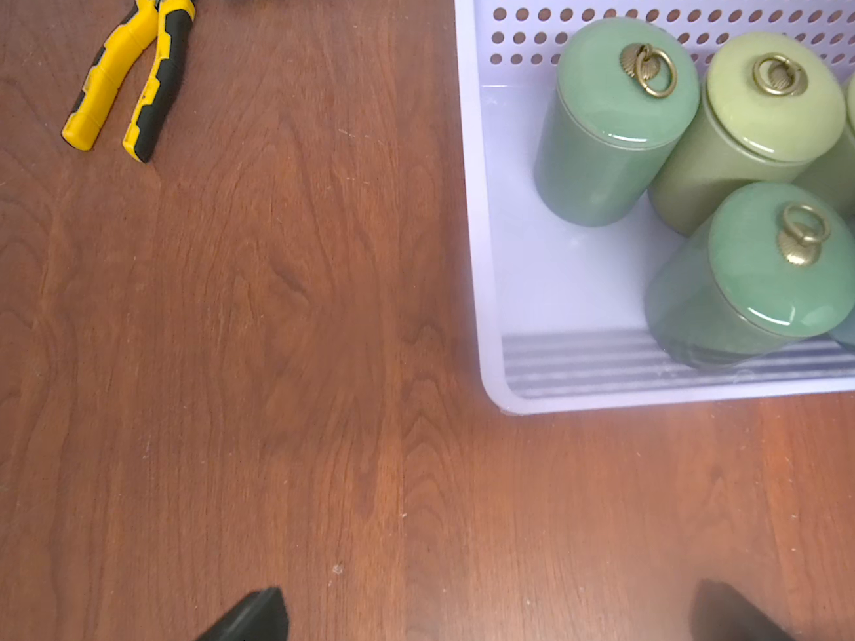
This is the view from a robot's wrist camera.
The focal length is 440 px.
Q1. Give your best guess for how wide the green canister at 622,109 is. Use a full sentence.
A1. The true width of the green canister at 622,109 is 72 mm.

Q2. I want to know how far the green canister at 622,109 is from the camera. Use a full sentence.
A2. The distance from the camera to the green canister at 622,109 comes out to 232 mm.

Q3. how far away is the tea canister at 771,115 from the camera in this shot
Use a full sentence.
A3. In camera coordinates, the tea canister at 771,115 has a depth of 235 mm.

